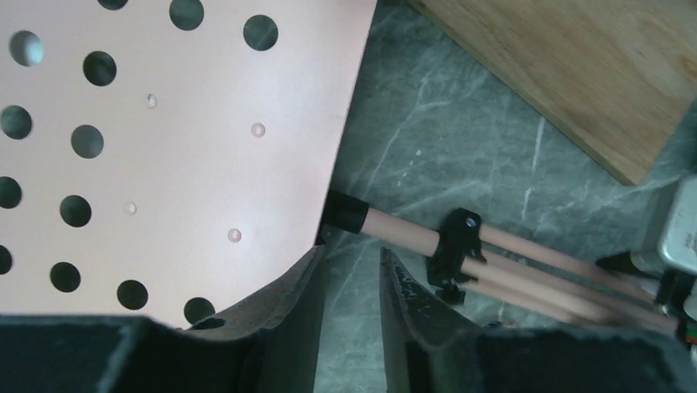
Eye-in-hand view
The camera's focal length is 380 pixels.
Relative to the gripper, how far over to the left or right is the wooden board at [608, 63]? Measure in cm. No need to be exact. Write numbers in words. twenty-one centimetres right
How much more must the gripper move forward for its fingers to be level with the wooden board at [608, 63]? Measure in cm. No need to be exact. Write numbers in words. twenty-one centimetres
